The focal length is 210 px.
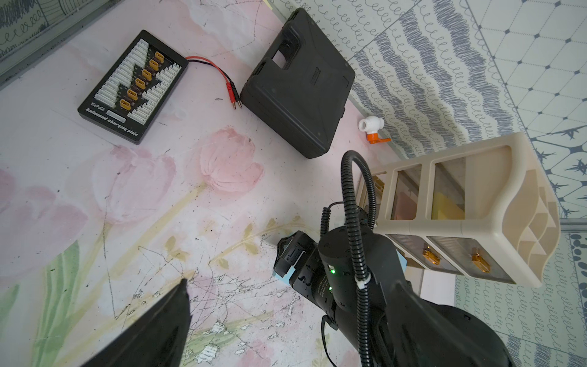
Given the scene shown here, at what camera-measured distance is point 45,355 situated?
211 millimetres

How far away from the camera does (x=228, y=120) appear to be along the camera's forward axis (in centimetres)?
36.1

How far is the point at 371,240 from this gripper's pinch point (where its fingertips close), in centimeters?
12.4

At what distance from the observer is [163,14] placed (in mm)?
328

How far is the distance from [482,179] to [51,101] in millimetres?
590

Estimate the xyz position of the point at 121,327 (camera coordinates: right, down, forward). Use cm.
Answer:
(-20.1, 16.7, 24.6)

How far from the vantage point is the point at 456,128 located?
546mm

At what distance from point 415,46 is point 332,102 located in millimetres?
216

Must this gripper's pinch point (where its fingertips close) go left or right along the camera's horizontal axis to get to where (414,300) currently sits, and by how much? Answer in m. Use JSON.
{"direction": "right", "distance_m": 0.048}

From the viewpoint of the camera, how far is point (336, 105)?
42.5 centimetres

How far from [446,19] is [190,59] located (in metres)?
0.47

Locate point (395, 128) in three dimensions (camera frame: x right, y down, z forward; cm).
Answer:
(32.1, -14.1, 62.3)

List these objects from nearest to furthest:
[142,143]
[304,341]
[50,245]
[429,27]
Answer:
[50,245], [142,143], [304,341], [429,27]

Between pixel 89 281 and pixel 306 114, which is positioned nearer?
pixel 89 281

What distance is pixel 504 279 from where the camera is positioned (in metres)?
0.35

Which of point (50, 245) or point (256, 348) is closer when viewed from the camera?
point (50, 245)

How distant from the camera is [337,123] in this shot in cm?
41.8

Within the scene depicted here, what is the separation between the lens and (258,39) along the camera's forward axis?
42.4 centimetres

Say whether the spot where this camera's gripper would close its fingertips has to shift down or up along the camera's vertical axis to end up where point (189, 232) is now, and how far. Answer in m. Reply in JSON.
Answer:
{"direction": "down", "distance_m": 0.023}

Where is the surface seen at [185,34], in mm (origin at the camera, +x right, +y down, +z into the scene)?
(-173, -225, 343)

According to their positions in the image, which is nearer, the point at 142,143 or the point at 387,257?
the point at 387,257

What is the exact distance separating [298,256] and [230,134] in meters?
0.22

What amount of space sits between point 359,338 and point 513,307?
832 millimetres

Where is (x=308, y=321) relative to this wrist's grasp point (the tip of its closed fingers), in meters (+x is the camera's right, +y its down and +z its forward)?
(0.035, 0.198, 0.286)

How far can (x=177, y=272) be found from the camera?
0.28m

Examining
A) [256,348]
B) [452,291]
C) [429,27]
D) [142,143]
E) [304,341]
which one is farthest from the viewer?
[452,291]

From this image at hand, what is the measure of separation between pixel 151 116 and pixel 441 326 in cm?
34.5
